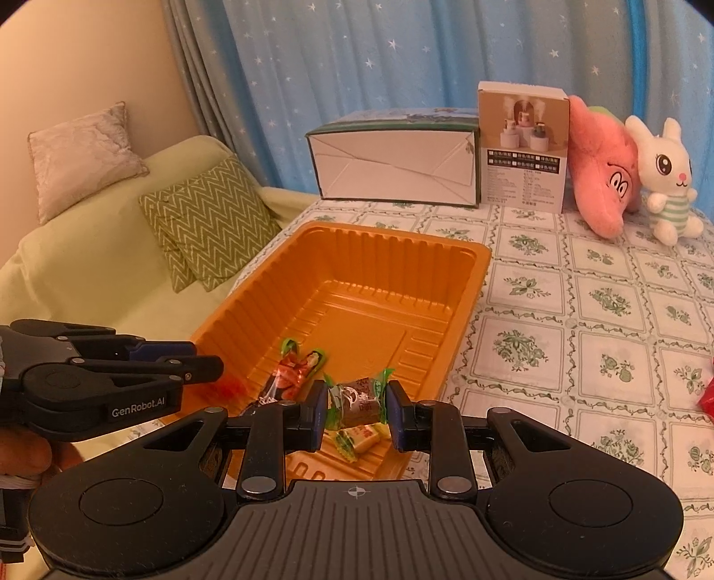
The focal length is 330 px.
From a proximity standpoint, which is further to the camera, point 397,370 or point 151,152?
point 151,152

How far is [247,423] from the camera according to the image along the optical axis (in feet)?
0.28

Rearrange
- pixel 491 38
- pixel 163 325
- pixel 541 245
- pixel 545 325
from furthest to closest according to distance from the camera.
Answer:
pixel 163 325 > pixel 491 38 > pixel 541 245 > pixel 545 325

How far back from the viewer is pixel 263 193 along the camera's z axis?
116.8cm

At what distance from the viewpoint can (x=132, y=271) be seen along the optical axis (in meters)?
1.01

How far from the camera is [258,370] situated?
316 millimetres

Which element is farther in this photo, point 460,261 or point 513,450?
point 460,261

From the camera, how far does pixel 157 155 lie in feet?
3.35

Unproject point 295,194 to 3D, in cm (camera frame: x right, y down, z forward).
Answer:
(-20.8, -39.4, 109.3)

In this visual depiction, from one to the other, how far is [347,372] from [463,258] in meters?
0.15

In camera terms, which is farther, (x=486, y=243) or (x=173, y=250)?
(x=173, y=250)

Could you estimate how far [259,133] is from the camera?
3.869ft

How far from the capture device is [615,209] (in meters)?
0.34

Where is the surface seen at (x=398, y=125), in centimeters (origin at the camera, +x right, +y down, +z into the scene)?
(6.4, -27.5, 44.3)

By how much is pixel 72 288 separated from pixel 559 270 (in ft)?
4.33

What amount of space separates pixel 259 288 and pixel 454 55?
2.419ft

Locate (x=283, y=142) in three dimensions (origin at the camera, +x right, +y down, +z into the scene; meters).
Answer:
(-0.272, -0.622, 1.119)

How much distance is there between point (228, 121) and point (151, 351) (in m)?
1.29

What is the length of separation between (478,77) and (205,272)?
3.267 feet

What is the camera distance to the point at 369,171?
50.1 centimetres

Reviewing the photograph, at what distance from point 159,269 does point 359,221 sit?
0.95m

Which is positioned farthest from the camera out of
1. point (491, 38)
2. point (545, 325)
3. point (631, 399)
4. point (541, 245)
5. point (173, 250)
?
point (173, 250)

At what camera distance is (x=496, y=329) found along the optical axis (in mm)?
301
